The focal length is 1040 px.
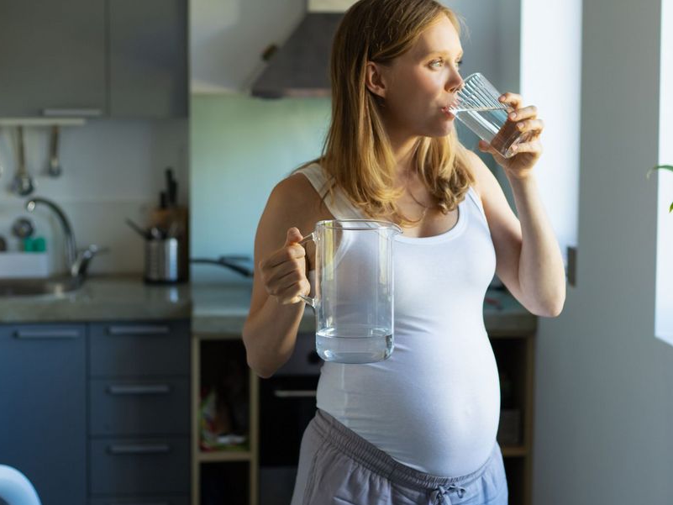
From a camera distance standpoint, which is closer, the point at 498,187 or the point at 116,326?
the point at 498,187

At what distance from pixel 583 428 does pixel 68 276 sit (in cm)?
197

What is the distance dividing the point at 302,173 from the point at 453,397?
15.1 inches

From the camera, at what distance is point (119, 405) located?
3.07 m

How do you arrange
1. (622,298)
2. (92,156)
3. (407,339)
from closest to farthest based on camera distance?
(407,339)
(622,298)
(92,156)

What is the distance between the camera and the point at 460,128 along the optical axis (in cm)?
288

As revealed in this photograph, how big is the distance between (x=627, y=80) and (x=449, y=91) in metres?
0.83

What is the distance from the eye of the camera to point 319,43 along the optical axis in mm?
3100

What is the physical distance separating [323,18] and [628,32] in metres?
1.25

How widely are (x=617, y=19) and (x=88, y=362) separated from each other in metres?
1.78

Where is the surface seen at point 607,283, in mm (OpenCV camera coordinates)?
(595, 68, 2265)

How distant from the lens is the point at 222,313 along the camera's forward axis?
290cm

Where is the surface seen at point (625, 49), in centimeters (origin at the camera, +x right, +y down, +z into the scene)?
(59, -41, 210)

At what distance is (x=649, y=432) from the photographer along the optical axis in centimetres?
199

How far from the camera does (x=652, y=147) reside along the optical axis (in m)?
1.95

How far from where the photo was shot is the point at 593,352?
2375 millimetres

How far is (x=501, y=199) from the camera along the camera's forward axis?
1.62m

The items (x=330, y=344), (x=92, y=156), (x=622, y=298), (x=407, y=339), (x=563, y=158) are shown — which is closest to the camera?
(x=330, y=344)

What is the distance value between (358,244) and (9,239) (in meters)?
2.75

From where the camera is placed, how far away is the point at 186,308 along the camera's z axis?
3023mm

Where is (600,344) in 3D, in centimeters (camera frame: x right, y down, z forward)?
(59, 21, 232)

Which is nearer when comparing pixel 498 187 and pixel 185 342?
pixel 498 187

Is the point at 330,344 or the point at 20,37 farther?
the point at 20,37
